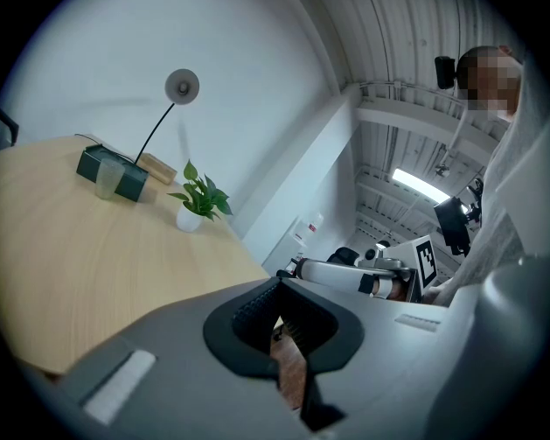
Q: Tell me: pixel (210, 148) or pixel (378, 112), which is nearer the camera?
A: pixel (210, 148)
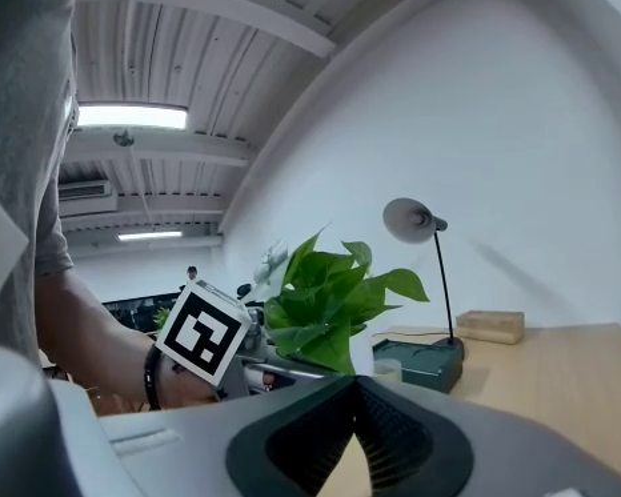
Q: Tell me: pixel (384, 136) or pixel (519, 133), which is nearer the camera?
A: pixel (519, 133)
